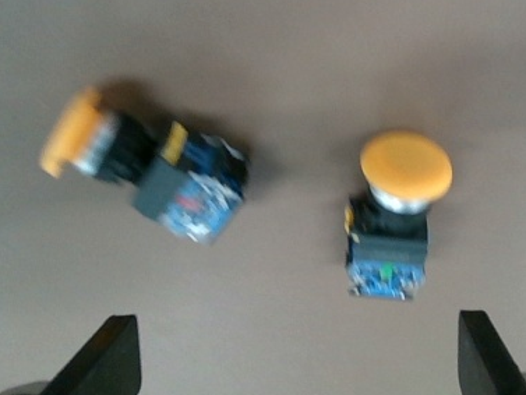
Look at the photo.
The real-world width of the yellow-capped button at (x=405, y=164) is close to 38 mm.
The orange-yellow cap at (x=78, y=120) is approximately 15 mm in width.
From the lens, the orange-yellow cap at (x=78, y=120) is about 213 mm away.
